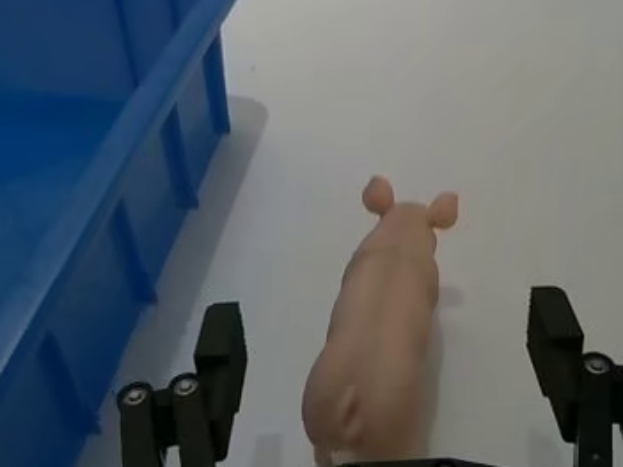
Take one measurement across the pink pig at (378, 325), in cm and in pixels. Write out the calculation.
True size ≈ 2.9 cm
Edge pixels: (331, 319), (436, 333)
Apparent size = √((436 − 331)² + (333 − 319)²) = 106 px
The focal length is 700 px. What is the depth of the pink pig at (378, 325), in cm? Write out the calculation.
Distance from the camera = focal length × true size / apparent size = 700 × 2.9 / 106 = 19.2 cm
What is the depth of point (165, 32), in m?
0.30
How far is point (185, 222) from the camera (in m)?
0.27
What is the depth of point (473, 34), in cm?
38.2
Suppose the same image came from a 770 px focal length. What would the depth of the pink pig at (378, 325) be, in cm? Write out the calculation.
Distance from the camera = focal length × true size / apparent size = 770 × 2.9 / 106 = 21.1 cm
